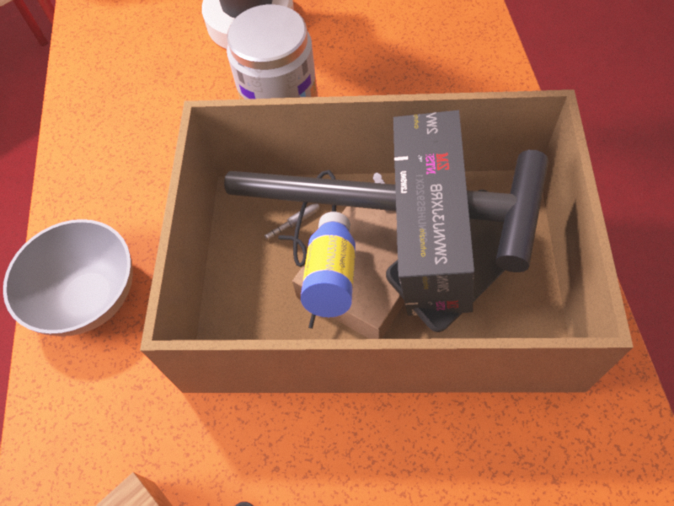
**Question:** What's the additional depth of the plug located at (293, 220) compared with the bottle located at (329, 267)? In cm, please.
**Answer:** 14.6

**Question:** what is distance of the jar located at (271, 54) to the camera
In cm, please.
**Answer:** 59.6

**Question:** Say which is more distant from the camera: the hammer located at (384, 197) or the surface at (1, 310).
**Answer:** surface at (1, 310)

**Question:** Which one is farther, camera-wise: the surface at (590, 5) or the surface at (527, 102)?
**Answer:** surface at (590, 5)

**Question:** Let me know the depth of the surface at (282, 137). In cm, please.
**Answer:** 64.4

**Question:** I want to know how far the jar located at (271, 54) is from the hammer located at (384, 197). In cm, please.
**Answer:** 18.2

**Question:** Tell me the distance from the viewpoint to the surface at (491, 178). In cm, please.
**Answer:** 68.5

**Question:** how about the surface at (585, 269), is it farther than 89 cm from the camera
**Answer:** nope

